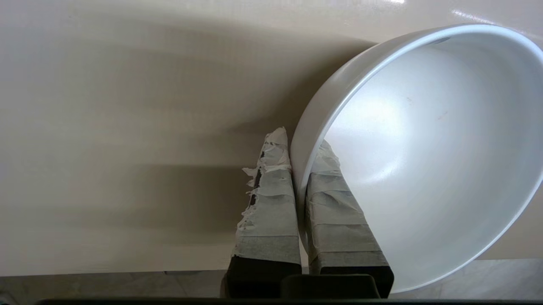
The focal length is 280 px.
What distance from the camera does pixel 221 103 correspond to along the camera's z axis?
184 millimetres
